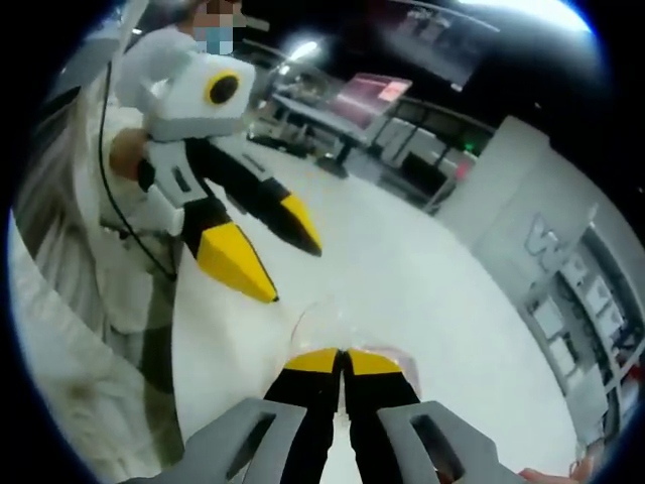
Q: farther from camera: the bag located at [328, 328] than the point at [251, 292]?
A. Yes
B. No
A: A
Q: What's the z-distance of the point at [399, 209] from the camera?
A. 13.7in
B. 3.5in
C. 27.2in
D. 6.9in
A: C
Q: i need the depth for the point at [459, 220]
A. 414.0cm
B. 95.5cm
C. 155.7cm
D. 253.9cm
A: D
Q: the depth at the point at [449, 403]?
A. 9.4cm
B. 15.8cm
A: B
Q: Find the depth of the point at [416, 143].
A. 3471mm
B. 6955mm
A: A
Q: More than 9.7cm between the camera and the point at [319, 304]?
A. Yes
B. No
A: A
